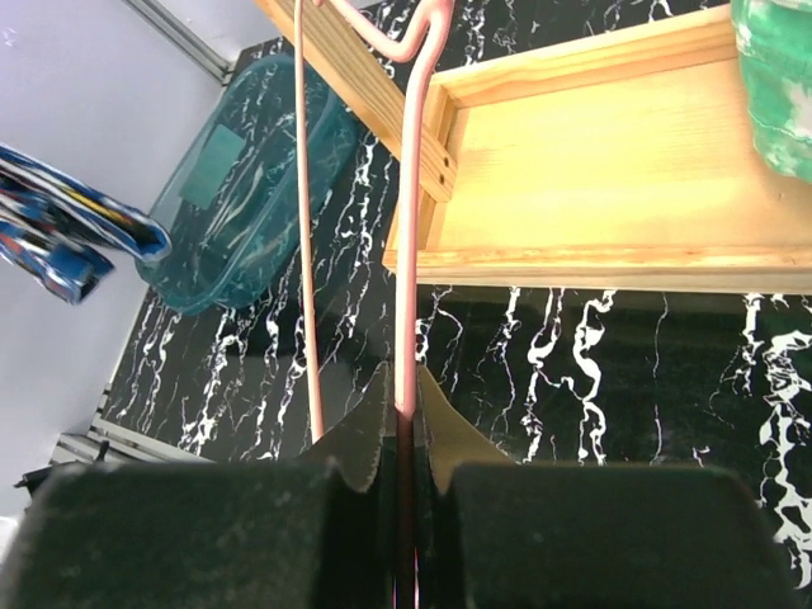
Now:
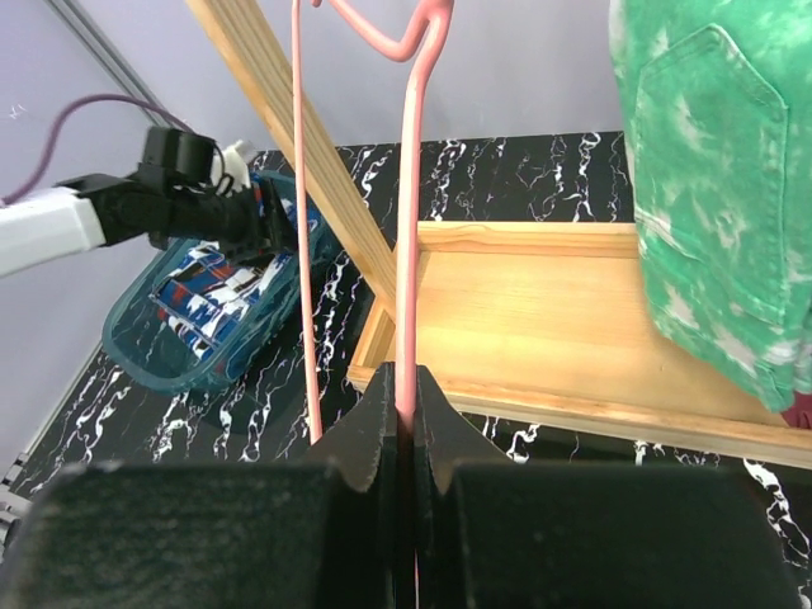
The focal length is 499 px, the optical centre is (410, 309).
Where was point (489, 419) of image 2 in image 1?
[552, 291]
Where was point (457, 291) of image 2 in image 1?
[503, 147]
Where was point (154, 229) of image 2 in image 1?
moved
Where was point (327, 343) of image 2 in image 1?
[365, 233]
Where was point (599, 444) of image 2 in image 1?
[696, 303]
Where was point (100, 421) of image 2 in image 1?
[163, 346]
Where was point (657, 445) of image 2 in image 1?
[777, 296]
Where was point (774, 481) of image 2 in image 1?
out of view
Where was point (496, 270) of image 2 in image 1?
[549, 113]
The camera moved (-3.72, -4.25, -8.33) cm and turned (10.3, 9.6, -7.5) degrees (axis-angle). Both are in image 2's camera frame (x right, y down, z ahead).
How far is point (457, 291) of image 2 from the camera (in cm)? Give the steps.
Match in image 1: (503, 147)
Lens distortion: small
Corrected for the turn = (503, 147) rotated by (-10.3, -9.6, 7.5) degrees = (430, 251)
Parallax in y = 251 - 291 = -40 px
Pixels from centre = 251 - 309 = -58 px
Depth = (focal length × move down - pixels from centre × move ahead) / parallax = (499 × (-4.25) - (-58) × (-8.33)) / (-40) = (-2120.75 - 483.14) / (-40) = -2603.89 / (-40) = 65.1 cm
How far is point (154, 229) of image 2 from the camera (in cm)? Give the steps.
Match in image 1: it moved, so can't triangulate
Depth by eye ≈ 51.7 cm
